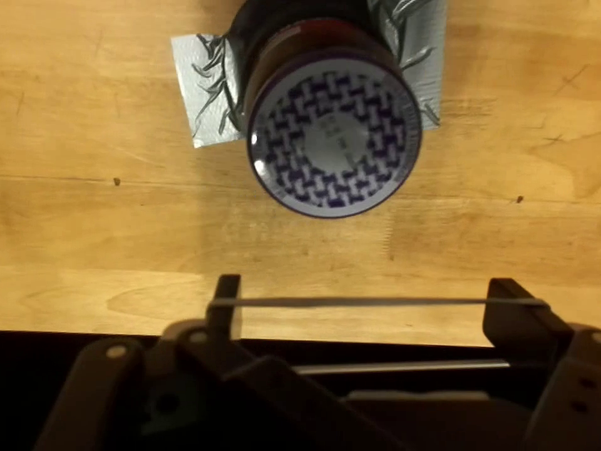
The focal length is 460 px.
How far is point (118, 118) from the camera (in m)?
0.30
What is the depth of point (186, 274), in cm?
36.5
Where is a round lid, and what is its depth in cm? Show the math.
Position in the image: (335, 116)
Opposite edges: (248, 126), (419, 144)
Span in the image = sqrt((419 - 248)**2 + (144 - 126)**2) = 172 px
True span ~ 6.5 cm
Depth = focal length * true span / span in the image = 460 * 6.5 / 172 = 17.4 cm
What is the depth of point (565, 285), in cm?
37.0
